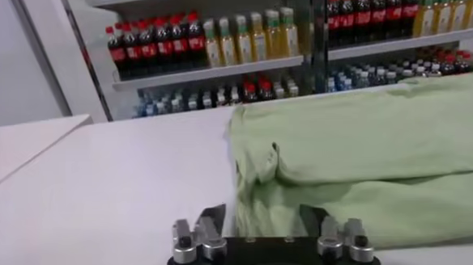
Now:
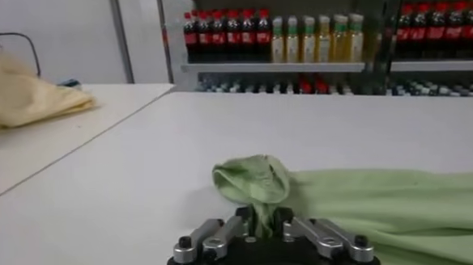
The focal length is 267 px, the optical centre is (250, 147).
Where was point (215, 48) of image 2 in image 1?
[147, 61]
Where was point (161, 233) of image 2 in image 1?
out of view
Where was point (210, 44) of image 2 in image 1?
[141, 58]
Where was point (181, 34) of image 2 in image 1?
[106, 51]
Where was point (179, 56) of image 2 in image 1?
[109, 75]
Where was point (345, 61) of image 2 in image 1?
[284, 56]
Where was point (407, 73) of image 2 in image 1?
[345, 59]
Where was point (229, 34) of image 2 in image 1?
[159, 44]
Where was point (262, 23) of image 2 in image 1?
[192, 29]
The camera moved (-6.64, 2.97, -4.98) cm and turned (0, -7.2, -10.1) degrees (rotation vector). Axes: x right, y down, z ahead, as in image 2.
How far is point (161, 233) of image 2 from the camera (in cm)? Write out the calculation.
Match in image 1: out of view, so can't triangulate
Estimated depth ≈ 20.7 cm
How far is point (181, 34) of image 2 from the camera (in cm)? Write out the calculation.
Match in image 1: (106, 51)
Lens distortion: small
Corrected for the turn = (106, 51) rotated by (0, 7.2, 10.1) degrees = (164, 36)
Disparity in x = 164 - 181 = -17 px
Pixels from centre = 164 - 250 = -86 px
Depth = (focal length * move right - pixels from centre * move ahead) / disparity = (267 * (-6.64) - (-86) * (-4.98)) / (-17) = (-1772.88 - 428.28) / (-17) = -2201.16 / (-17) = 129.5 cm
